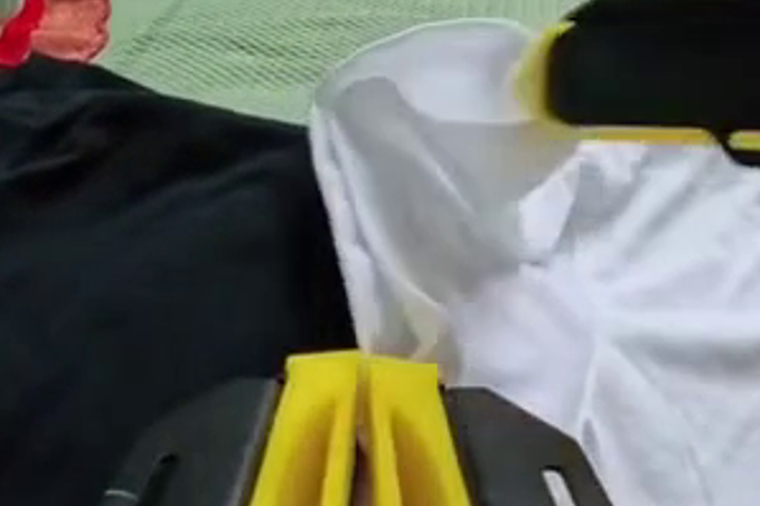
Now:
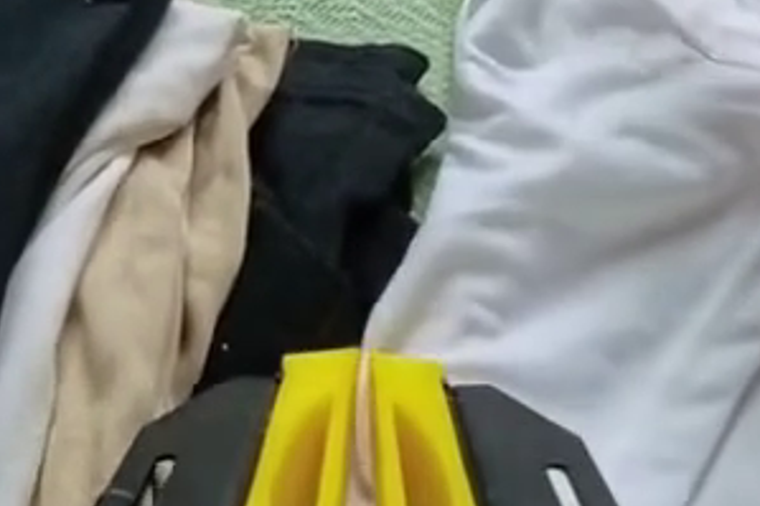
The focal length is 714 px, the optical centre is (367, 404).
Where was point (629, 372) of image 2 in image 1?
out of view
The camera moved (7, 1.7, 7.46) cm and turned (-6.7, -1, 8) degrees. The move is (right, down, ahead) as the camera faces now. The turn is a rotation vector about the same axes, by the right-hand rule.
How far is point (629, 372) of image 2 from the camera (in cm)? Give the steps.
In image 1: out of view, so can't triangulate
Estimated depth: about 21.4 cm
